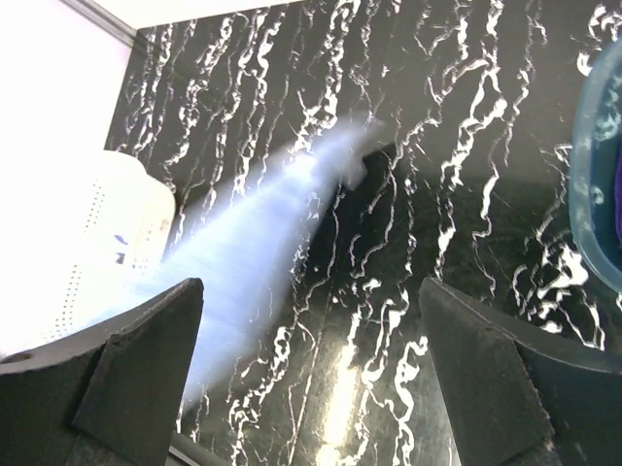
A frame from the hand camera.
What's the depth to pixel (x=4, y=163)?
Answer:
695 mm.
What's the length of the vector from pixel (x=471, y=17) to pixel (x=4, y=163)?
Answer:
813 mm.
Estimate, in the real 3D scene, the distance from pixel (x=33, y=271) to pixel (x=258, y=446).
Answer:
601 mm.
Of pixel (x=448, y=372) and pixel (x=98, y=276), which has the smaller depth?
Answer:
Pixel (x=448, y=372).
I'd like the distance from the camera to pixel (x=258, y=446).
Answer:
504 mm.
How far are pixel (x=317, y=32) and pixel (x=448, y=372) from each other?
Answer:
580 mm.
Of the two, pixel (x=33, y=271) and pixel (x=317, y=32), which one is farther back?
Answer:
Pixel (x=33, y=271).
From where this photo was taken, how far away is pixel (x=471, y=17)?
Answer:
467 mm.
